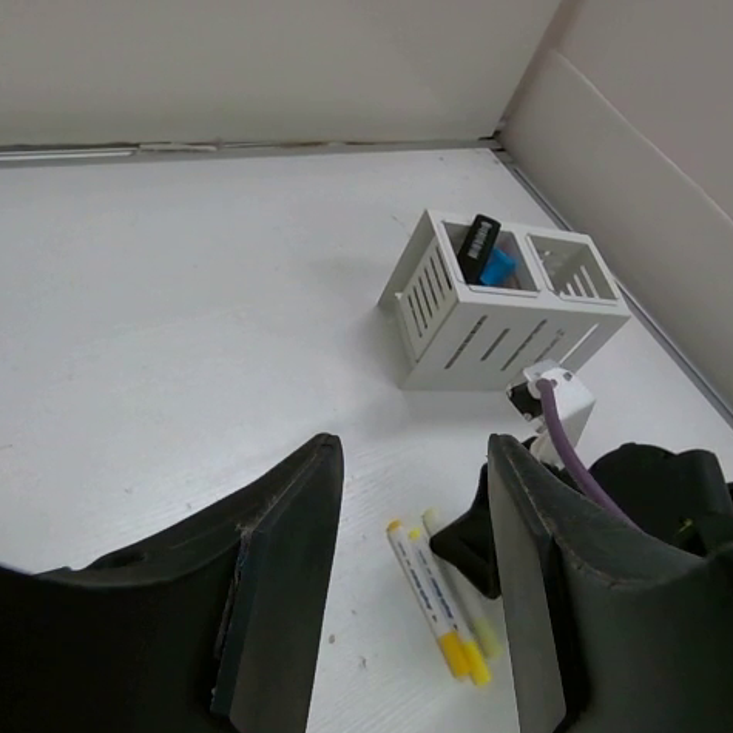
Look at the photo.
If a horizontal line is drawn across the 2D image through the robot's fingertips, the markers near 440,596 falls below it.
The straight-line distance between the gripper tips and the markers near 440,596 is 0.343m.
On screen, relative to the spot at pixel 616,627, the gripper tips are higher.
